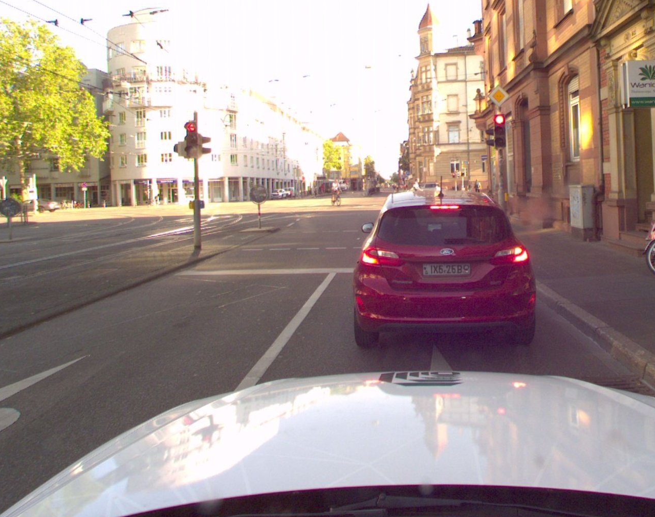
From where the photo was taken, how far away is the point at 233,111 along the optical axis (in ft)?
228

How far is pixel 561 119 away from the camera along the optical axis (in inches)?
488

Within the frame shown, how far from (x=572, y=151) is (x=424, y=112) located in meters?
50.9

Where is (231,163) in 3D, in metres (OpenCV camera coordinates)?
(-12.75, -13.00, 69.95)

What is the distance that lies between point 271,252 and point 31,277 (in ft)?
14.6

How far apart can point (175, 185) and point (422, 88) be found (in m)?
35.1

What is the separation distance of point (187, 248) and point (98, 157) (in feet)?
189

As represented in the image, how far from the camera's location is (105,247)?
1448 centimetres

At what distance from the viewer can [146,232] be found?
1939cm

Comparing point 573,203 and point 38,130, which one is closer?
point 573,203

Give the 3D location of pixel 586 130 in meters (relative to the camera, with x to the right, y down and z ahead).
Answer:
(6.11, -2.93, 10.62)

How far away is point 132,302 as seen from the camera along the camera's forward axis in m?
7.36

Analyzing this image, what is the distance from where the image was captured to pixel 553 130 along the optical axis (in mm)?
12979

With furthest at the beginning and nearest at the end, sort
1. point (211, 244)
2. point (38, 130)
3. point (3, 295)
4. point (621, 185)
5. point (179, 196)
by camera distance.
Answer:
point (179, 196)
point (38, 130)
point (211, 244)
point (621, 185)
point (3, 295)

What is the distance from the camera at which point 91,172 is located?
245 ft

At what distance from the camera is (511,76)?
635 inches

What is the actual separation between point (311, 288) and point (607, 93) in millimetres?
7315

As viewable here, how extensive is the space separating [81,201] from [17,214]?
51.6 metres

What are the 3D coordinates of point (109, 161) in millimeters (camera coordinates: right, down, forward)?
(-30935, -14411, 77194)

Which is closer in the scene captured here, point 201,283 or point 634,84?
point 634,84

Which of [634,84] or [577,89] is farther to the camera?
[577,89]

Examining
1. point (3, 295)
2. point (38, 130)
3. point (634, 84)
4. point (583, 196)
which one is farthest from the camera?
point (38, 130)

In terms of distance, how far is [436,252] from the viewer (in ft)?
13.8
